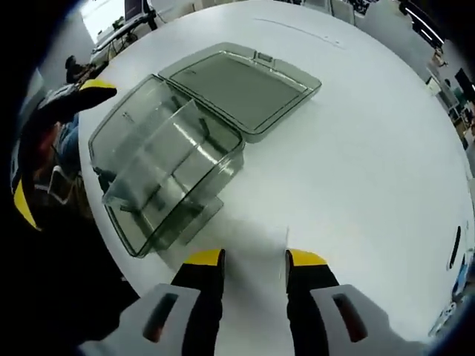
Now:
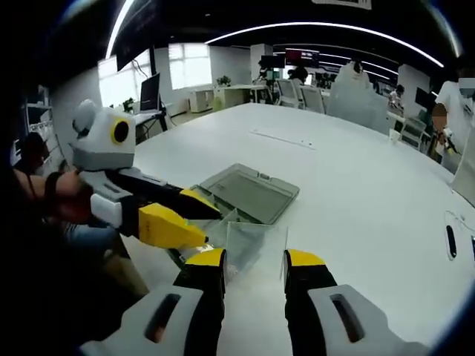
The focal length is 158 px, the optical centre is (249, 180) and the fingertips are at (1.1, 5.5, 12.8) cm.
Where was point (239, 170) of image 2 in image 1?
[226, 49]
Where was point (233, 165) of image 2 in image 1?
[218, 44]
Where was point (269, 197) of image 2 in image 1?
[268, 88]
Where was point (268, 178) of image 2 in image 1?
[270, 60]
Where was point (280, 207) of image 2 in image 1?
[283, 106]
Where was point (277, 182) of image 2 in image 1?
[284, 68]
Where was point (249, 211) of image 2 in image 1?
[226, 108]
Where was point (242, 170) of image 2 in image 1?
[231, 49]
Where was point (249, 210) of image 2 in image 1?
[226, 107]
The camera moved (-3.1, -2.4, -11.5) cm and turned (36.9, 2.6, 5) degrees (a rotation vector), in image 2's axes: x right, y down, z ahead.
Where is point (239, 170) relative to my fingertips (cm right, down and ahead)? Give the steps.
Match in image 1: (226, 49)
Lens distortion: too large to triangulate
Depth: about 36.7 cm
Right of the camera: about -2.4 cm
Down from the camera: about -2.5 cm
Offset = (right, down, depth) - fingertips = (-2.4, -2.5, 36.7) - (1.1, 5.5, 12.8) = (-3.5, -8.0, 23.9) cm
Would closing now pinch that exact spot? no
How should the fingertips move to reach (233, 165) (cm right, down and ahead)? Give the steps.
Match in image 1: (218, 44)
Lens distortion: too large to triangulate
Depth: about 36.7 cm
Right of the camera = (x - centre x) * depth / focal length = (233 - 249) * 36.7 / 158 = -3.7 cm
Down from the camera = (y - centre y) * depth / focal length = (165 - 180) * 36.7 / 158 = -3.5 cm
Offset = (right, down, depth) - fingertips = (-3.7, -3.5, 36.7) - (1.1, 5.5, 12.8) = (-4.8, -9.0, 23.9) cm
Would closing now pinch that exact spot? no
